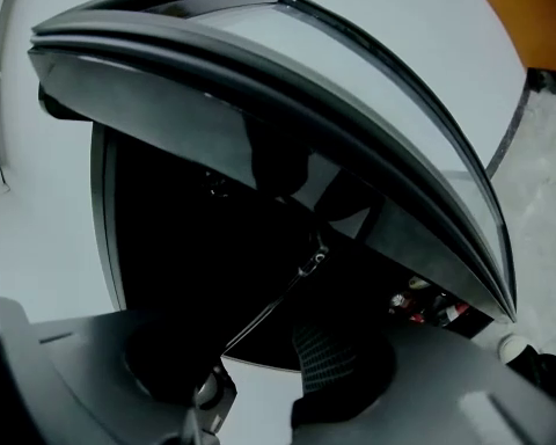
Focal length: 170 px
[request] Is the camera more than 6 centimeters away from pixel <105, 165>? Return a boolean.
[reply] true
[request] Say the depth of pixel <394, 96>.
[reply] ~24.9 centimeters
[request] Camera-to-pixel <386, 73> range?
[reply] ~22.4 centimeters
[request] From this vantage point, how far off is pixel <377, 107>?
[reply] ~26.3 centimeters
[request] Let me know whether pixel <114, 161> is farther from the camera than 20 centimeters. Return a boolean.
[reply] false
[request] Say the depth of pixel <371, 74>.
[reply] ~22.8 centimeters
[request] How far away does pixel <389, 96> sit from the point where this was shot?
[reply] ~25.0 centimeters
